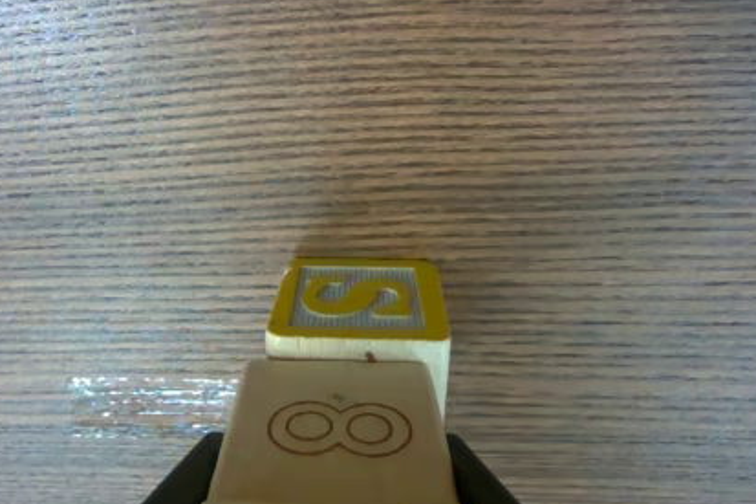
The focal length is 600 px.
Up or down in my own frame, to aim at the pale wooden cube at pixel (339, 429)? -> In this camera frame, the fingers aim at the pale wooden cube at pixel (339, 429) once they move up.
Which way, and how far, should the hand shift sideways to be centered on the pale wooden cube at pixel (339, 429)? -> The arm's lateral step to align the jaws with the pale wooden cube at pixel (339, 429) is 0.001 m right.
